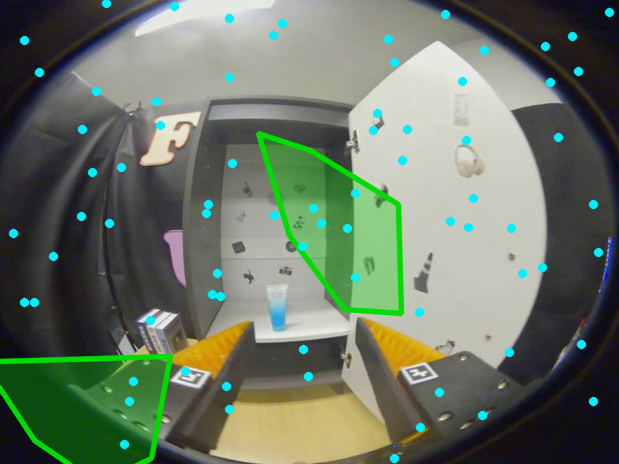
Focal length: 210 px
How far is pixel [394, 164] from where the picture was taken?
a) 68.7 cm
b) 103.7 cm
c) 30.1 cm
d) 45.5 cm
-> c
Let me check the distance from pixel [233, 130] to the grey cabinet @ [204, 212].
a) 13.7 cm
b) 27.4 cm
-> b
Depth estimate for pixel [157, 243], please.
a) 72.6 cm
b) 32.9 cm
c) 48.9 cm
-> a
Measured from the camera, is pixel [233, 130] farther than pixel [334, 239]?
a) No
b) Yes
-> a
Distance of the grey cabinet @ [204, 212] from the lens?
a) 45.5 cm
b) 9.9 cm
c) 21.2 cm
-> a
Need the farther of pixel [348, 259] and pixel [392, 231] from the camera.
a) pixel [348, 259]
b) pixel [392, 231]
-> a
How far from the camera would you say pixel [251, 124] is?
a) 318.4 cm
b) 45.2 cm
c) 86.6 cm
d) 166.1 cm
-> b
